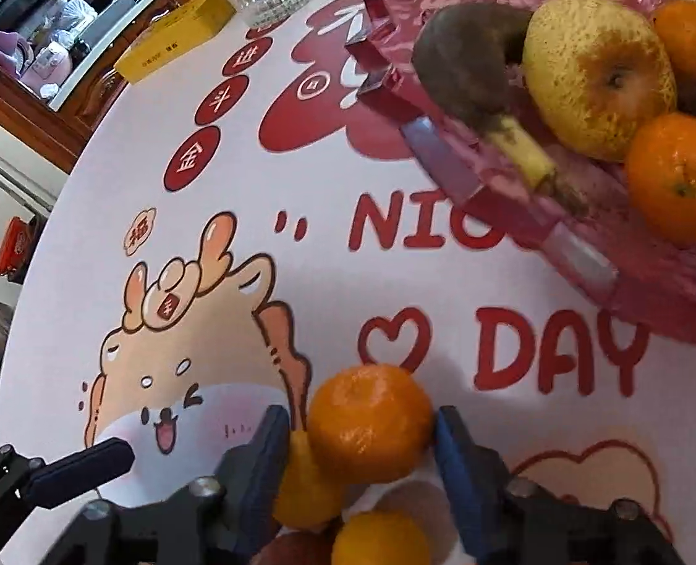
In camera coordinates, the small fruit cluster mid-worktop at [381, 558] has a depth of 3.5 in.
Of the surface at [283, 515] and the surface at [298, 218], the one nearer the lens is the surface at [283, 515].
The surface at [266, 39] is farther from the camera than the surface at [417, 478] by 7.6 in.
The range from the camera to the surface at [288, 517] is 4.3 in.
In this image, the depth of the surface at [82, 259] is roughly 11.2 in.
The range from the camera to the surface at [283, 360] is 6.4 in.
